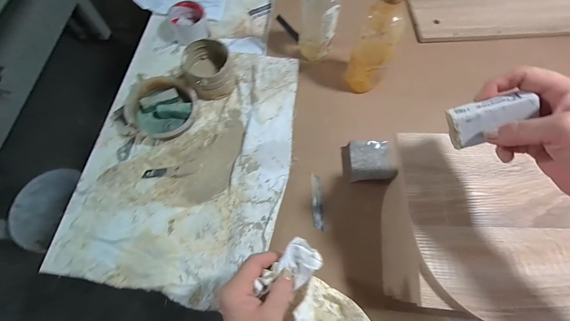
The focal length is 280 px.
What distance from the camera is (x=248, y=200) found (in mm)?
471

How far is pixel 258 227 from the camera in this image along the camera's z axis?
17.94 inches

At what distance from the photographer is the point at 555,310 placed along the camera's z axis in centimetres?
29.3

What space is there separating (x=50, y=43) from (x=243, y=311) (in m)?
1.601

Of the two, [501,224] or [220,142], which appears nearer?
[501,224]

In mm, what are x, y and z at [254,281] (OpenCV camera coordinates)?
(-32, 129, 295)

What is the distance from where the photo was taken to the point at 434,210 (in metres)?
0.334

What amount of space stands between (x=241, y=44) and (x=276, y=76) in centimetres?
12.4

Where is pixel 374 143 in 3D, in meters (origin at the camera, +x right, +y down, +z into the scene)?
(0.158, -0.031, 0.490)

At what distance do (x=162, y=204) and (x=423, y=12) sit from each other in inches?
26.75

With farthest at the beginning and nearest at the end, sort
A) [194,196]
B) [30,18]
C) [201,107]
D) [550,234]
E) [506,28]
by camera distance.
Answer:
[30,18] → [506,28] → [201,107] → [194,196] → [550,234]

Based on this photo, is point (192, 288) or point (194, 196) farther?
point (194, 196)

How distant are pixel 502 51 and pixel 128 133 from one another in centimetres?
79.0

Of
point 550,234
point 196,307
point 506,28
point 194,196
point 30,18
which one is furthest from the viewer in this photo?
point 30,18

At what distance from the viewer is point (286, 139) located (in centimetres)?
51.7

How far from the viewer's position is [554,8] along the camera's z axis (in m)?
0.645

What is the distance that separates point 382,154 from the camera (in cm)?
48.1

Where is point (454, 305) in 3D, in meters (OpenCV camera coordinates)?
(0.186, 0.160, 0.304)

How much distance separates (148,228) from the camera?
0.462 metres

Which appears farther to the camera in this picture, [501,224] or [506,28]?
[506,28]

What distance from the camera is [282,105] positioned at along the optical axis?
541mm

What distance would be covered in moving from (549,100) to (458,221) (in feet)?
0.507

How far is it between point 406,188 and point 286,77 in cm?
33.6
